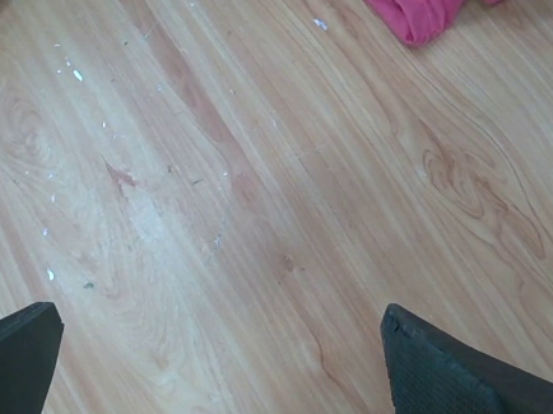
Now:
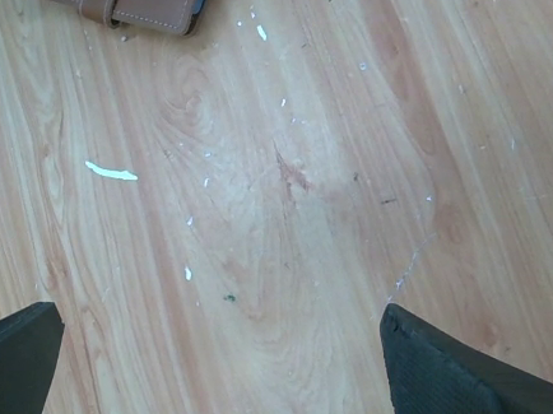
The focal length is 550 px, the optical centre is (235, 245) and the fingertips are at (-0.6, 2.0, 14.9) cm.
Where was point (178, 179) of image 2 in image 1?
[29, 201]
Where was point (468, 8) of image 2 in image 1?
[224, 36]
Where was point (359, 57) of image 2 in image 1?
[155, 82]
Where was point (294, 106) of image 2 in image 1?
[113, 125]
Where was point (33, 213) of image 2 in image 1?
out of view
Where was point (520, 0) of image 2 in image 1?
[258, 26]
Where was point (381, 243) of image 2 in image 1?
[198, 214]
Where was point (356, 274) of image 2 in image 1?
[184, 242]
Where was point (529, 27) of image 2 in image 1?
[267, 43]
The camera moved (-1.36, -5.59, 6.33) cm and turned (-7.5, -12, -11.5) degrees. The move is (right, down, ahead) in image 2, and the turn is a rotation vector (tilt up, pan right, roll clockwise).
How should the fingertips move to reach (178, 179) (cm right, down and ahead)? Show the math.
In image 1: (29, 201)
Lens distortion: small
With the camera's turn undone = (29, 201) rotated by (7.5, 12, 11.5) degrees = (168, 104)
Shift in y = 104 - 179 = -75 px
Pixels from centre = 104 - 245 = -141 px
Depth = (focal length × move down - pixels from centre × move ahead) / shift = (550 × (-5.59) - (-141) × 6.33) / (-75) = (-3074.5 - (-892.53)) / (-75) = -2181.97 / (-75) = 29.1 cm
Right of the camera = (x - centre x) × depth / focal length = (178 - 235) × 29.1 / 550 = -3.0 cm
Down from the camera = (y - centre y) × depth / focal length = (179 - 245) × 29.1 / 550 = -3.5 cm
From the fingertips = (right, down, depth) - fingertips = (-3.0, -3.5, 29.1) - (-0.6, 2.0, 14.9) = (-2.4, -5.5, 14.2) cm
Between the fingers? no
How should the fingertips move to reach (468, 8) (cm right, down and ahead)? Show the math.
In image 1: (224, 36)
Lens distortion: small
With the camera's turn undone = (224, 36) rotated by (7.5, 12, 11.5) degrees = (397, -44)
Shift in x = 397 - 468 = -71 px
Pixels from centre = 397 - 235 = 162 px
Depth = (focal length × move right - pixels from centre × move ahead) / shift = (550 × (-1.36) - 162 × 6.33) / (-71) = (-748 - 1025.46) / (-71) = -1773.46 / (-71) = 25.0 cm
Right of the camera = (x - centre x) × depth / focal length = (468 - 235) × 25.0 / 550 = 10.6 cm
Down from the camera = (y - centre y) × depth / focal length = (8 - 245) × 25.0 / 550 = -10.8 cm
From the fingertips = (right, down, depth) - fingertips = (10.6, -10.8, 25.0) - (-0.6, 2.0, 14.9) = (11.2, -12.8, 10.1) cm
Between the fingers? no
